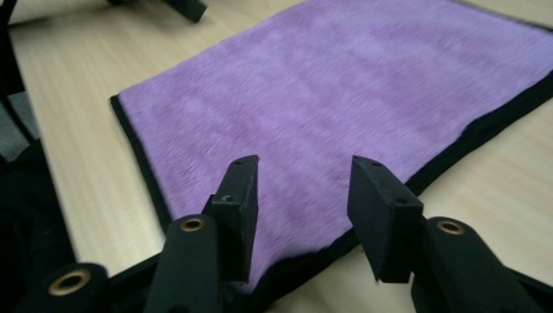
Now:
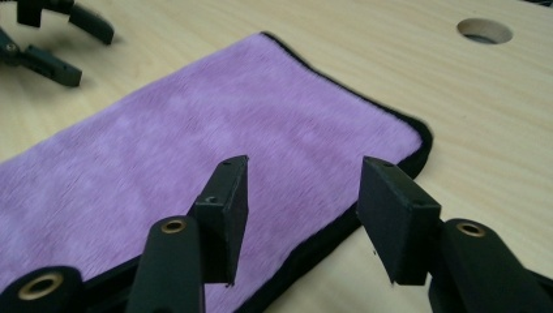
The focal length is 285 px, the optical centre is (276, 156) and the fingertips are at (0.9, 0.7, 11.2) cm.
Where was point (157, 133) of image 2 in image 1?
[308, 44]
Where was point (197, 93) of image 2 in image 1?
[338, 13]
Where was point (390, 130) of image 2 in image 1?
[543, 41]
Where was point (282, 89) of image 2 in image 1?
[420, 11]
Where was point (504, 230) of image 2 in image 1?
out of view
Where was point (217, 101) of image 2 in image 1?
[359, 19]
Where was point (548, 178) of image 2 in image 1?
out of view
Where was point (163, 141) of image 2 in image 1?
[316, 50]
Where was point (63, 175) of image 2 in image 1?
[233, 72]
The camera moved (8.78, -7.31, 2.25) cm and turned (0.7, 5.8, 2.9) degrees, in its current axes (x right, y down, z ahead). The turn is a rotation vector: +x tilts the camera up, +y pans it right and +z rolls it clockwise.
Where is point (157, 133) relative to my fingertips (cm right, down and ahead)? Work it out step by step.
In image 1: (308, 44)
Lens distortion: small
Corrected for the turn = (308, 44) rotated by (-0.7, -5.8, -2.9) degrees = (273, 48)
Shift in x = 273 - 157 = 116 px
Pixels from centre = 273 - 276 = -3 px
Depth = (focal length · move right - pixels from centre · move ahead) / shift = (285 · 8.78 - (-3) · 2.25) / 116 = (2502.3 - (-6.75)) / 116 = 2509.05 / 116 = 21.6 cm
Right of the camera = (x - centre x) · depth / focal length = (157 - 276) · 21.6 / 285 = -9.0 cm
Down from the camera = (y - centre y) · depth / focal length = (133 - 156) · 21.6 / 285 = -1.7 cm
Offset = (right, down, depth) - fingertips = (-9.0, -1.7, 21.6) - (0.9, 0.7, 11.2) = (-9.9, -2.4, 10.4) cm
Between the fingers? no
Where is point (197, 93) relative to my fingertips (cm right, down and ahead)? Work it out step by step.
In image 1: (338, 13)
Lens distortion: small
Corrected for the turn = (338, 13) rotated by (-0.7, -5.8, -2.9) degrees = (301, 17)
Shift in x = 301 - 197 = 104 px
Pixels from centre = 301 - 276 = 25 px
Depth = (focal length · move right - pixels from centre · move ahead) / shift = (285 · 8.78 - 25 · 2.25) / 104 = (2502.3 - 56.25) / 104 = 2446.05 / 104 = 23.5 cm
Right of the camera = (x - centre x) · depth / focal length = (197 - 276) · 23.5 / 285 = -6.5 cm
Down from the camera = (y - centre y) · depth / focal length = (93 - 156) · 23.5 / 285 = -5.2 cm
Offset = (right, down, depth) - fingertips = (-6.5, -5.2, 23.5) - (0.9, 0.7, 11.2) = (-7.4, -5.9, 12.3) cm
Between the fingers? no
